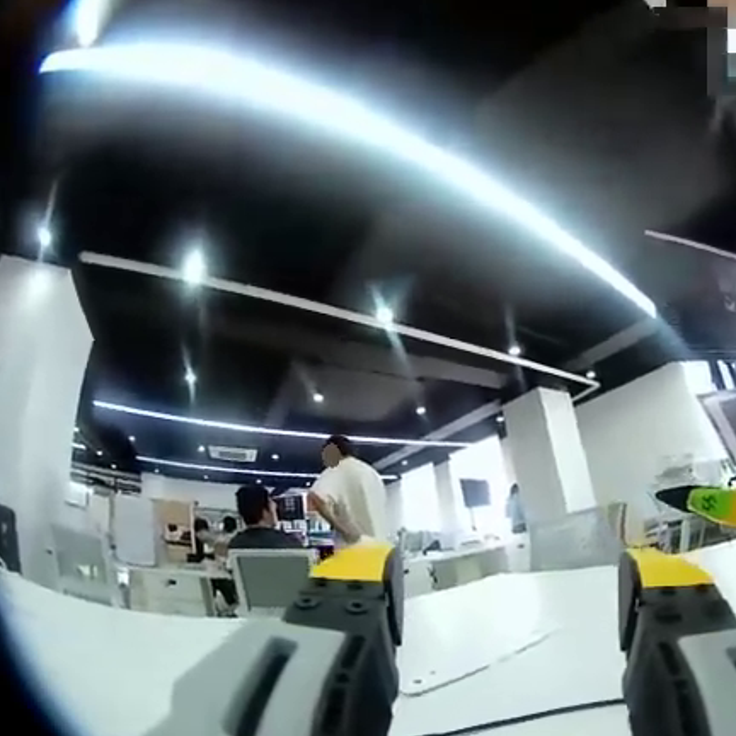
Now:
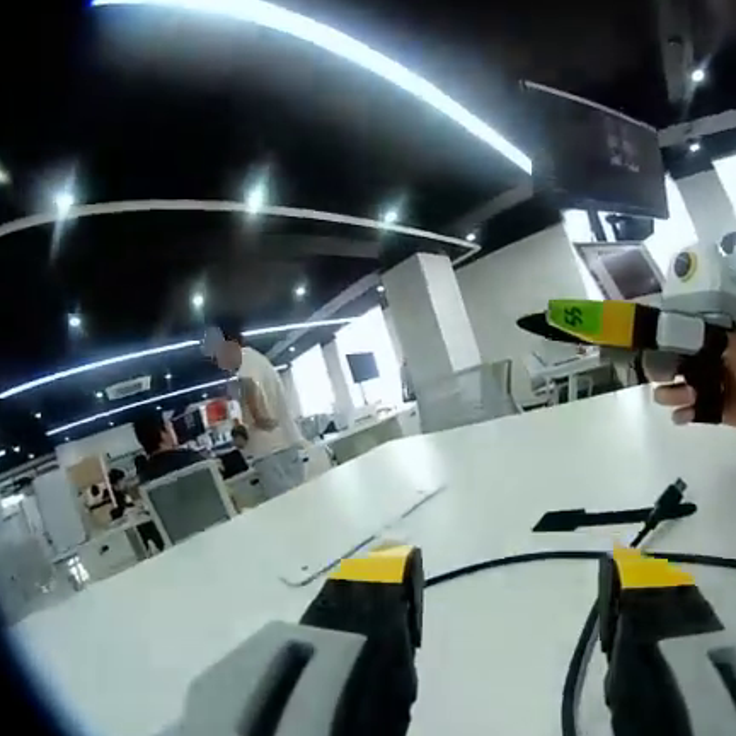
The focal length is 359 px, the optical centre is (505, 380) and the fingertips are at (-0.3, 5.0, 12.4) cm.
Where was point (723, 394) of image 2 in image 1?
out of view
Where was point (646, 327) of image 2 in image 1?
out of view
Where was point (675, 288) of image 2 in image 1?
out of view
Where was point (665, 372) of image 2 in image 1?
out of view
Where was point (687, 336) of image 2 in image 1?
out of view
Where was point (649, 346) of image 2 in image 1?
out of view
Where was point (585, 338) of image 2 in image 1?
[716, 520]
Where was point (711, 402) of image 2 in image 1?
out of view
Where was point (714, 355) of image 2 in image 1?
out of view
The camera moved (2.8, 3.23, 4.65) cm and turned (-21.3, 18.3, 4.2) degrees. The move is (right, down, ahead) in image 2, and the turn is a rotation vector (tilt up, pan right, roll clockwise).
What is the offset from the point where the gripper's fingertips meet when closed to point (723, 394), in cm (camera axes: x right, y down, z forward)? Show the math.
Match in image 1: out of view, so can't triangulate
Estimated depth: about 26.2 cm
Right of the camera: about 18.3 cm
Down from the camera: about 1.2 cm
Offset = (right, down, depth) - fingertips = (18.3, 1.2, 26.2) - (-0.3, 5.0, 12.4) = (18.6, -3.8, 13.8) cm
Between the fingers? no
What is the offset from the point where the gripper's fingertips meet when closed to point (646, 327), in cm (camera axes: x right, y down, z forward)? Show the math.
Match in image 1: out of view, so can't triangulate
Estimated depth: about 20.8 cm
Right of the camera: about 8.7 cm
Down from the camera: about -3.2 cm
Offset = (right, down, depth) - fingertips = (8.7, -3.2, 20.8) - (-0.3, 5.0, 12.4) = (9.0, -8.2, 8.4) cm
Between the fingers? no
